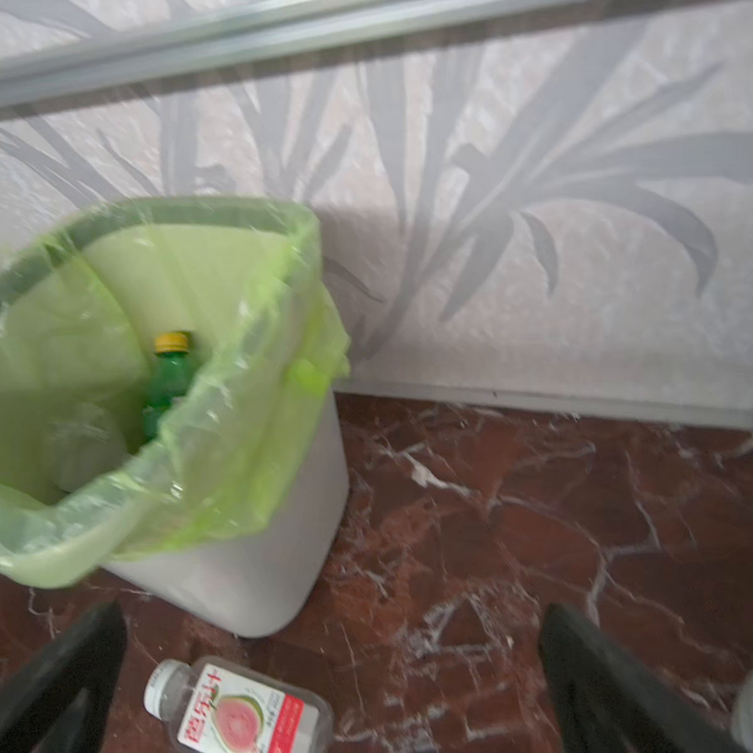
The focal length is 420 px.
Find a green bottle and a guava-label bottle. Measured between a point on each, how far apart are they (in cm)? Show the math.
Green bottle: pixel (172, 343), depth ≈ 42.7 cm
Guava-label bottle: pixel (226, 710), depth ≈ 33.7 cm
Difference across the image ≈ 29.0 cm
Depth difference = 42.7 − 33.7 = 9.0 cm
Total distance = √(difference across the image² + depth difference²) = √(29.0² + 9.0²) = 30.4 cm
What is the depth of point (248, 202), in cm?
31.2
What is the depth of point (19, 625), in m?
0.47
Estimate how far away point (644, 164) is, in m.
0.33
